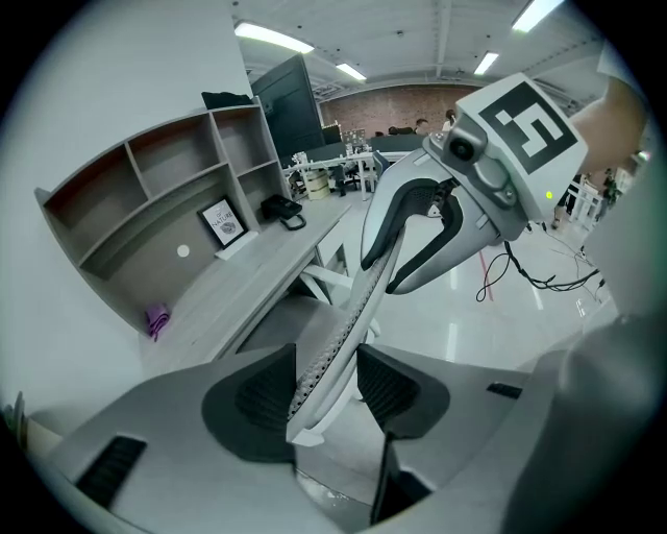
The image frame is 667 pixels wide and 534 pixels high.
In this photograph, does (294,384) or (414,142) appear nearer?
(294,384)

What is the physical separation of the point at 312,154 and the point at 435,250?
3.21 m

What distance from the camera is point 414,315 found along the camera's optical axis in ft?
3.20

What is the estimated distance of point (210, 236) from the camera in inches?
23.21

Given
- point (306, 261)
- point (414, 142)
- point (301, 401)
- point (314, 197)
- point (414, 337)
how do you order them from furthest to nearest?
point (314, 197), point (414, 142), point (414, 337), point (306, 261), point (301, 401)

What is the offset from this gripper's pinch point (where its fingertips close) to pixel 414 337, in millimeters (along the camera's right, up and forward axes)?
(513, -386, 760)

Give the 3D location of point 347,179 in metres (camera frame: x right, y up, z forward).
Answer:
(0.373, 1.993, 3.287)

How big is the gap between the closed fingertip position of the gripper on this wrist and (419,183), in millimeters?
133

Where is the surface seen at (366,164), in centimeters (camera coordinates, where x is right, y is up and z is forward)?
(72.4, 212.9, 285.5)

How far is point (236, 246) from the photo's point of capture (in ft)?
2.11

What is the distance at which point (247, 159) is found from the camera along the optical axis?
63.9 centimetres

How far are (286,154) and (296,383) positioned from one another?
1.45 m

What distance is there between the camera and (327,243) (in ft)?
2.19

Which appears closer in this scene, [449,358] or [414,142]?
[449,358]

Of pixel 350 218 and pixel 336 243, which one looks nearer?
pixel 336 243

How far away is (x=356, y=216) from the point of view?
7.437 ft

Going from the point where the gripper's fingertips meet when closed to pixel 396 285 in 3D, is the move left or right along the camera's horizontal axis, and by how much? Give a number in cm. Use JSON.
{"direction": "right", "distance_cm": 4.3}

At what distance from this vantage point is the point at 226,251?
0.62m

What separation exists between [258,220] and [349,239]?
3.940ft

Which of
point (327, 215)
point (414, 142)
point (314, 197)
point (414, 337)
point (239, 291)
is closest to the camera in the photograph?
point (239, 291)

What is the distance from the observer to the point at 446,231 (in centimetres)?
10.2

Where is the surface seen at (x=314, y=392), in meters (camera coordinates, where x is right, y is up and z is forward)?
(-0.011, -0.082, 0.087)

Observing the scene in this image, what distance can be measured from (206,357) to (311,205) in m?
0.80

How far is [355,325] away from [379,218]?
0.09 meters

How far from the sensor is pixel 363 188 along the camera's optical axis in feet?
8.42

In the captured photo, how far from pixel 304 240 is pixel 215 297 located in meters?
0.36

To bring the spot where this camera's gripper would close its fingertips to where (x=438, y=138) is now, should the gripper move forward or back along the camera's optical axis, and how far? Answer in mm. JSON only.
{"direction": "back", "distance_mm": 20}
